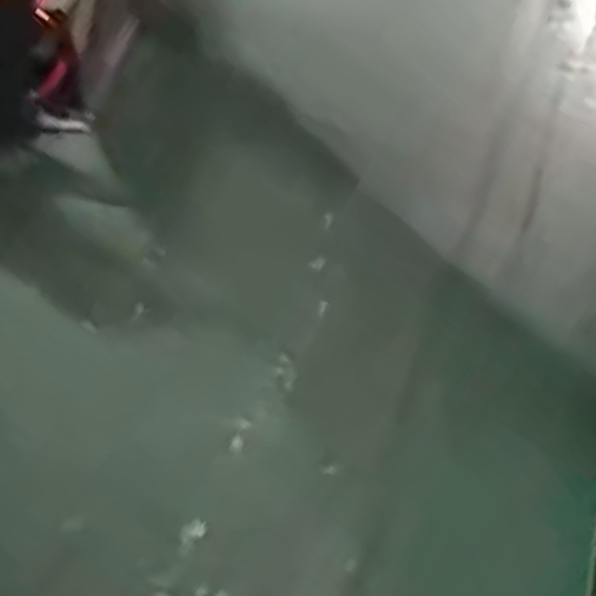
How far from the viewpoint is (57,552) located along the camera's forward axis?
1.056 feet

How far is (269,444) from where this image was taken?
0.343 m

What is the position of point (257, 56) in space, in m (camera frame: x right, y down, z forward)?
(-0.021, -0.126, 0.551)

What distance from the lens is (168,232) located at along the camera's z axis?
416mm

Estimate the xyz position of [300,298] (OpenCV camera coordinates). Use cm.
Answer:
(0.1, 0.0, 38.4)

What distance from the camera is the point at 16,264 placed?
1.338 ft

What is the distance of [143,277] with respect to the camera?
15.77 inches

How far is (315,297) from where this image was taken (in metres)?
0.382

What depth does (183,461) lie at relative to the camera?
34.0 cm

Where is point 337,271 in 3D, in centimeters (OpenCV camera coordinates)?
(1.4, -1.0, 38.5)

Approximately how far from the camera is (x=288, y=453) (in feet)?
1.119

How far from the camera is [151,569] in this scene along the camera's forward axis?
12.40 inches
